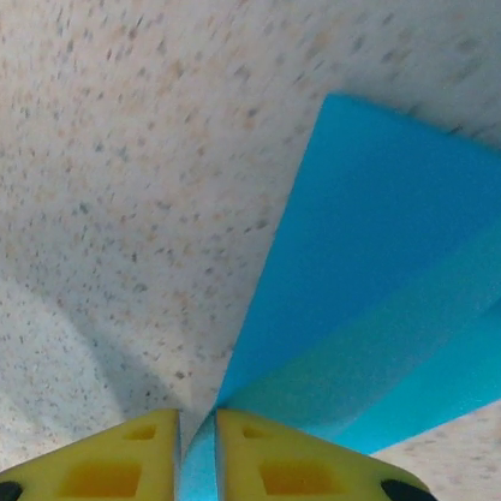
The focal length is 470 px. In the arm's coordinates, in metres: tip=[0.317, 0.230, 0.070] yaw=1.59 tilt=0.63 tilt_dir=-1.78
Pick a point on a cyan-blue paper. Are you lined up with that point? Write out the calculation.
Cyan-blue paper: pixel (411, 303)
Where the gripper would land, going straight down: (301, 332)
Offset right in the picture ≈ 0.026 m
Offset up in the picture ≈ 0.013 m
Picture right, in the arm's axes = (cos(yaw), sin(yaw)) = (cos(1.59), sin(1.59)) = (-0.019, 1.000)
Picture up, in the arm's axes = (-sin(yaw), cos(yaw)) = (-1.000, -0.019)
Move = offset right * picture right + offset up * picture up = 0.026 * (-0.019, 1.000) + 0.013 * (-1.000, -0.019) = (-0.013, 0.026) m
New position = tip + move = (0.317, 0.230) + (-0.013, 0.026) = (0.304, 0.256) m
Distance to move = sqrt((-0.013)^2 + 0.026^2) = 0.029 m
Lined up (within 0.02 m)? 0.029 >= 0.02, so no
